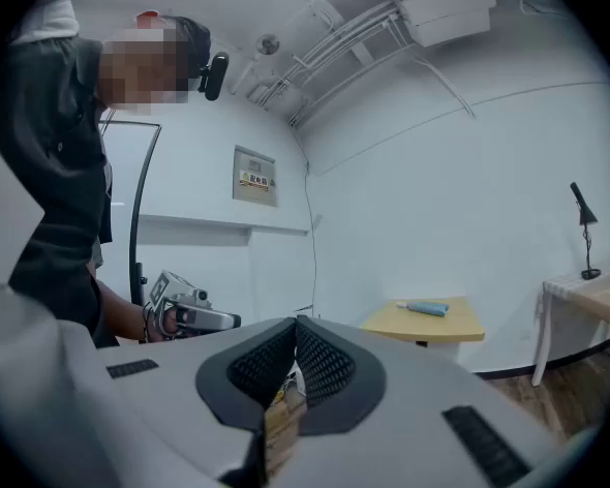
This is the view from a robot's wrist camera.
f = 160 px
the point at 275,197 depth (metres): 1.44
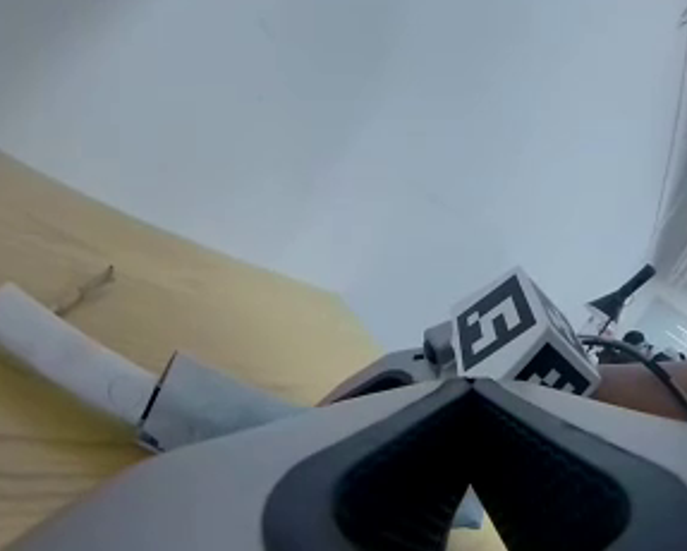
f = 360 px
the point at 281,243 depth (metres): 0.54
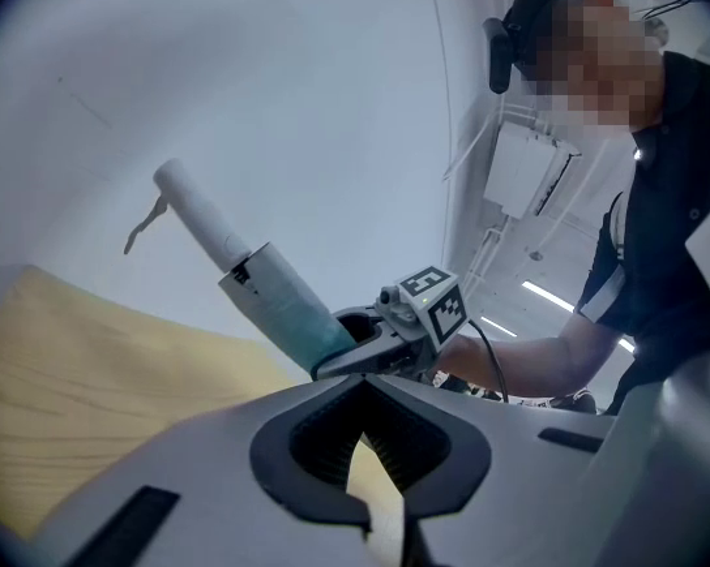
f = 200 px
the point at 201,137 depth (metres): 0.24
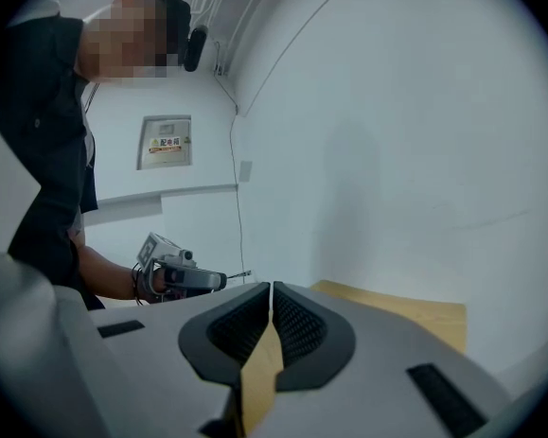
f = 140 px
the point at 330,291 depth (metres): 0.55
